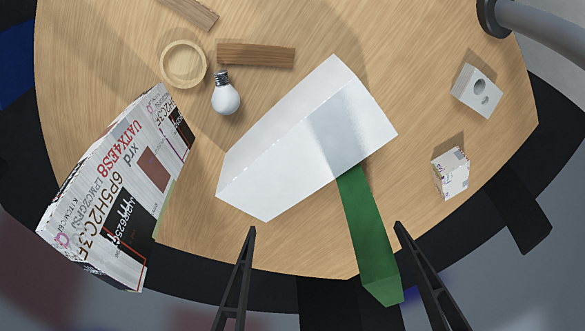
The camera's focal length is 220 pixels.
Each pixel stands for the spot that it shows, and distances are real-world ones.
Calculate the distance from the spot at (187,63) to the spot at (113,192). 172 millimetres
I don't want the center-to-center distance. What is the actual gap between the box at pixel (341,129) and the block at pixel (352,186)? 9 millimetres
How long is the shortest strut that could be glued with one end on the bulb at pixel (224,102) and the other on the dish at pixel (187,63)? 10 millimetres
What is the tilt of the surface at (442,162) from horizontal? 90°
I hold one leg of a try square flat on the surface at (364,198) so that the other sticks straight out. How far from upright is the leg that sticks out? 90°
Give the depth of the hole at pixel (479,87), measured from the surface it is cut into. 21 millimetres
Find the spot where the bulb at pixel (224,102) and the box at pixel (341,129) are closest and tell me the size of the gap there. 37 millimetres
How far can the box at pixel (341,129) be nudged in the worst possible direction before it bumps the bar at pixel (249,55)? 21 millimetres
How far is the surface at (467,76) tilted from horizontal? 89°
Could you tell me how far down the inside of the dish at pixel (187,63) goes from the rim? 12 millimetres
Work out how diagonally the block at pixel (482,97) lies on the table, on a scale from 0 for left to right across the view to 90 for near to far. 15°
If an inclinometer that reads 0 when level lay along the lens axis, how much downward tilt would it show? 48°
